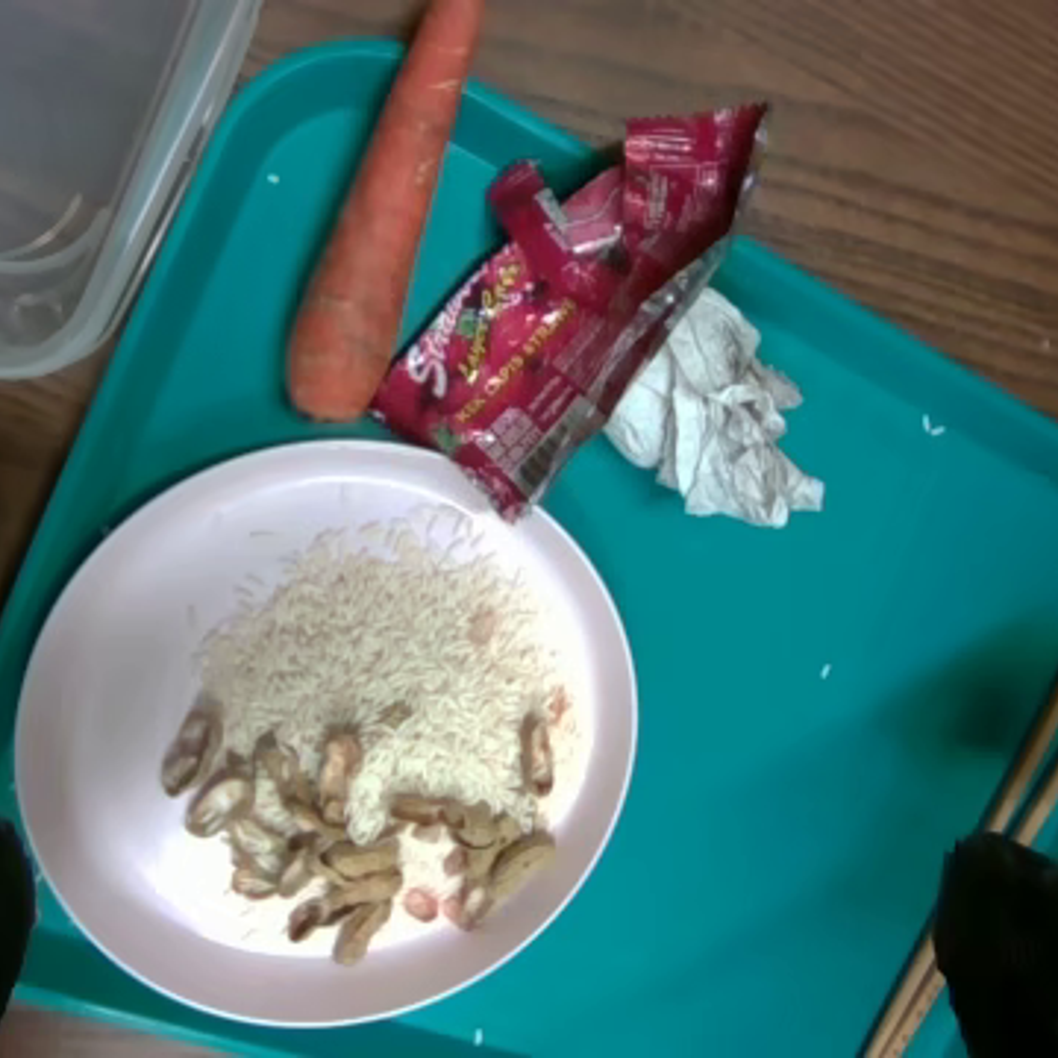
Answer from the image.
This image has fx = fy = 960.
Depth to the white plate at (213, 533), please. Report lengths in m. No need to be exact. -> about 0.28 metres
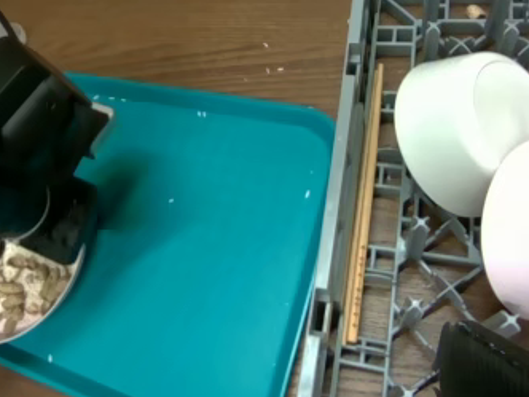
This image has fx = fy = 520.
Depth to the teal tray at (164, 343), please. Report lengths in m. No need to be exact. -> about 0.44 metres
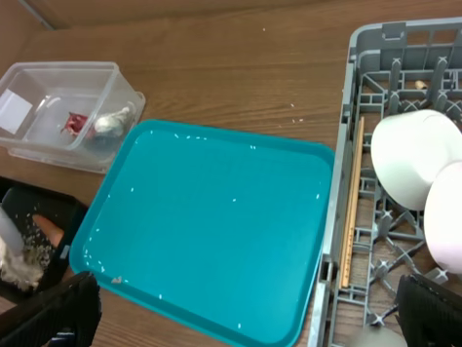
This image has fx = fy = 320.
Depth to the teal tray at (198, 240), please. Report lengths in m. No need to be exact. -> about 0.49 metres
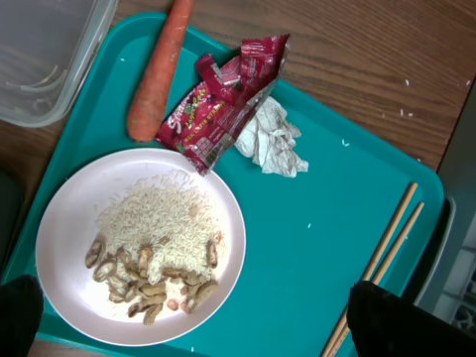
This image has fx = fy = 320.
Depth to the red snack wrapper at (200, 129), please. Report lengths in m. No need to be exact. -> about 0.28 metres
